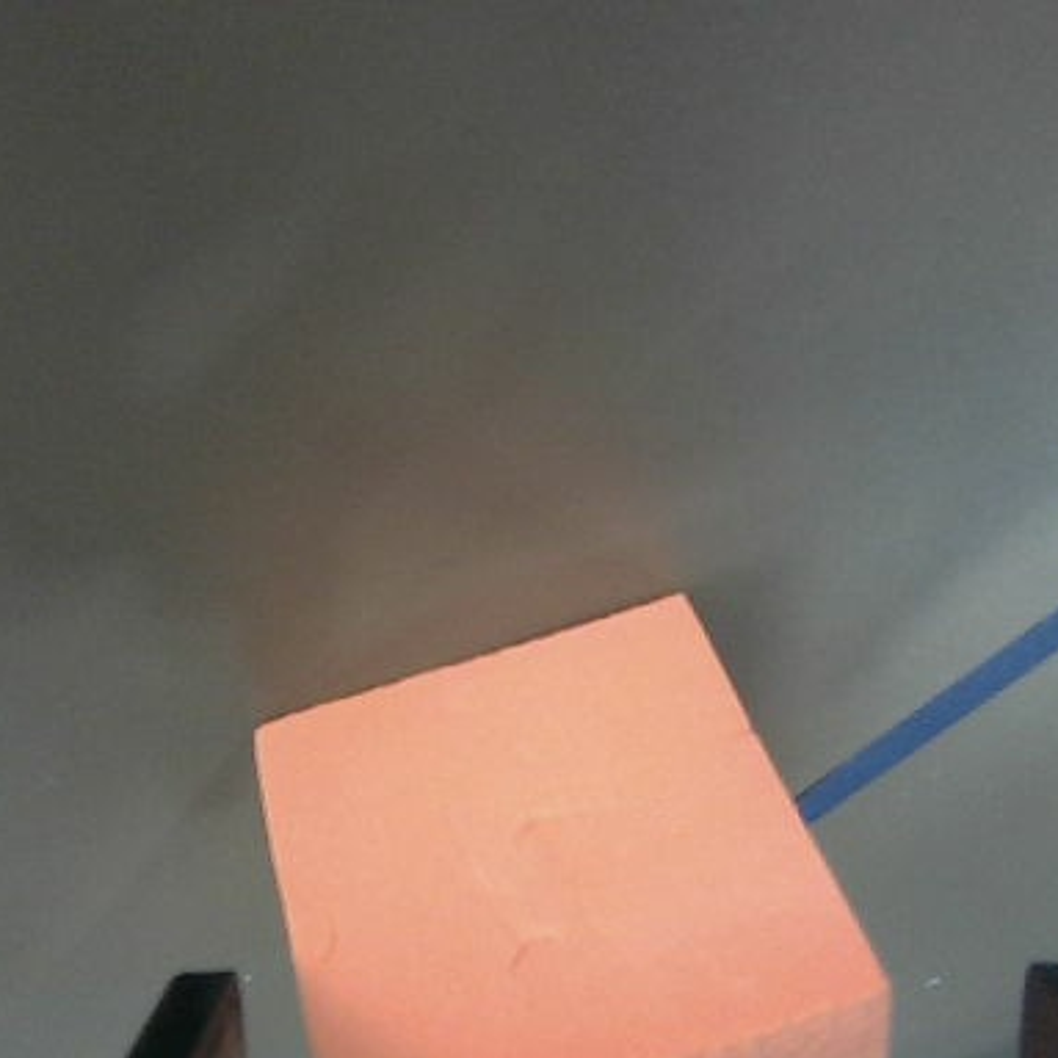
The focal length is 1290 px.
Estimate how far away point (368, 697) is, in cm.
17.3
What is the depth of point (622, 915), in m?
0.144
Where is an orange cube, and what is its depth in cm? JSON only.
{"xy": [600, 995], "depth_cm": 13.8}
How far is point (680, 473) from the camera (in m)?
0.161
